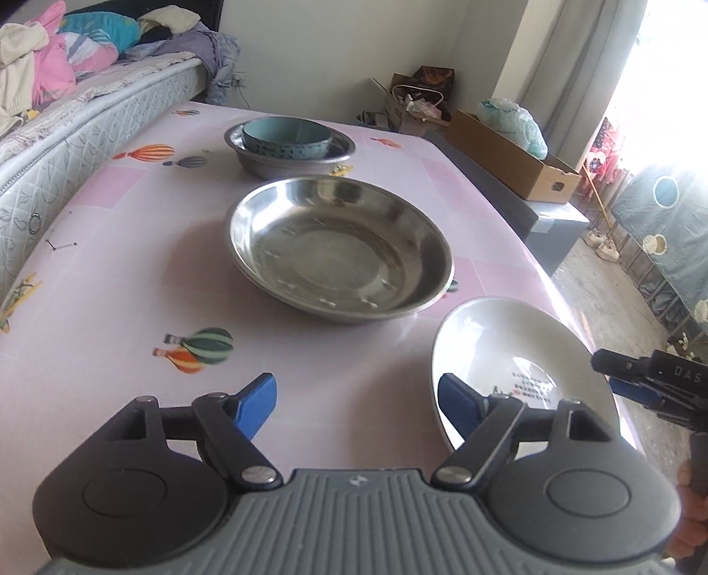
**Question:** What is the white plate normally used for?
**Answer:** Serving food

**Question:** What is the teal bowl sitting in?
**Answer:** The teal bowl is sitting in a smaller steel bowl.

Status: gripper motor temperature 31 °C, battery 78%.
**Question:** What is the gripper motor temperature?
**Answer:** 31 °C

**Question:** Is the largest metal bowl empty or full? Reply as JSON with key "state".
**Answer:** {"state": "empty"}

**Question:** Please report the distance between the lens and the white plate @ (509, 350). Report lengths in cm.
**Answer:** 25.8 cm

